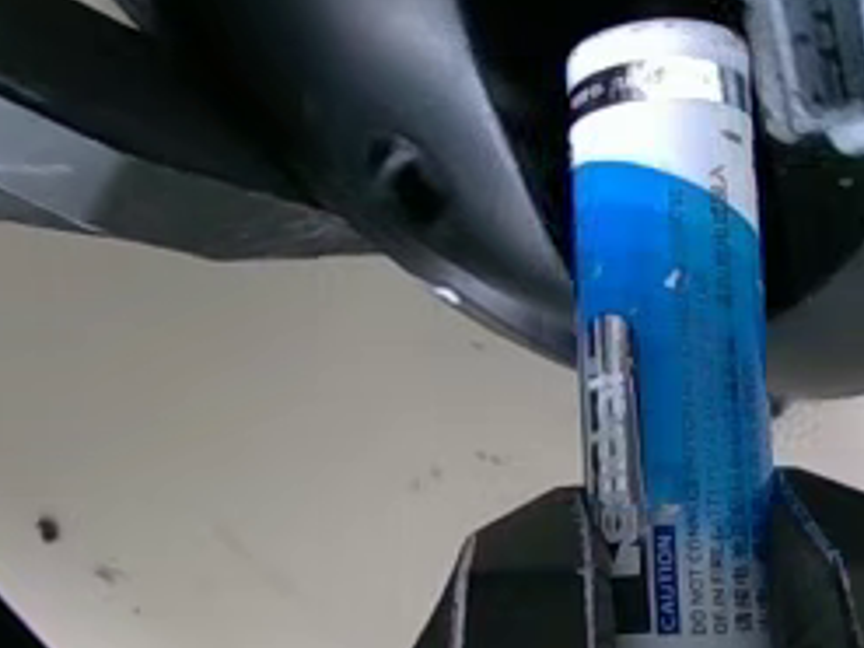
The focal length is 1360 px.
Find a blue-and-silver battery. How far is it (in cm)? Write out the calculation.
Location: (669, 299)
Opposite edges: (580, 370), (762, 360)
Span in the image = √((762 - 580)² + (370 - 360)²) = 182 px
Actual span ≈ 1.3 cm
Distance from the camera = focal length × actual span / span in the image = 1360 × 1.3 / 182 = 9.7 cm
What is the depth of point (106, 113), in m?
0.107
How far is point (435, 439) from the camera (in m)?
0.141
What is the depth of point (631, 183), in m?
0.097
